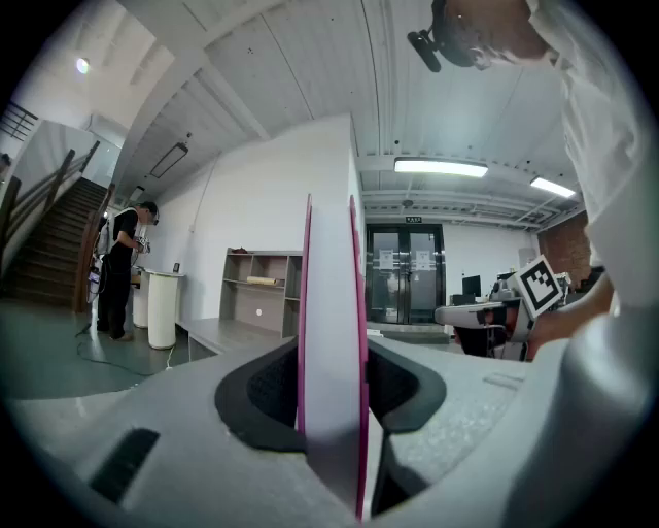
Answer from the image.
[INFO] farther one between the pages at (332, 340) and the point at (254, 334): the point at (254, 334)
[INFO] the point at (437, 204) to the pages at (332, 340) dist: 12.9 ft
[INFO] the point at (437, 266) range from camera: 10.6 ft
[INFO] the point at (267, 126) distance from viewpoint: 4.5 ft
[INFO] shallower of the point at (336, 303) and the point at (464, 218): the point at (336, 303)
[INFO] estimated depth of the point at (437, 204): 9.7 ft
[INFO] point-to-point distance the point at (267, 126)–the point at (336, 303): 7.1 ft
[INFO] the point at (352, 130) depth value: 4.6 ft
